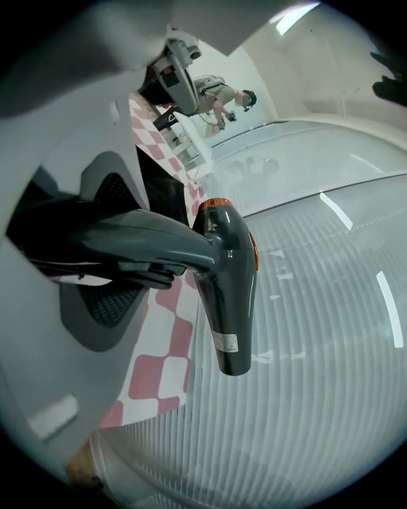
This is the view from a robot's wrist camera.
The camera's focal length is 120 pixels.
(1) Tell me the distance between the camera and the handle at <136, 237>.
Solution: 7.8 cm
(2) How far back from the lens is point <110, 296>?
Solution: 7.9 cm
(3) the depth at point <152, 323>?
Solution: 19.4 cm
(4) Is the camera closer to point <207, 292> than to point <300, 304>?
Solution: yes
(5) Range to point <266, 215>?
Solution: 37.9 cm
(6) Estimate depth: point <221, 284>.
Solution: 11.2 cm
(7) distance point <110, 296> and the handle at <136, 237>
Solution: 5.4 cm
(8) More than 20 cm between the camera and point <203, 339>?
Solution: yes
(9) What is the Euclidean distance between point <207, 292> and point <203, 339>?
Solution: 23.8 cm
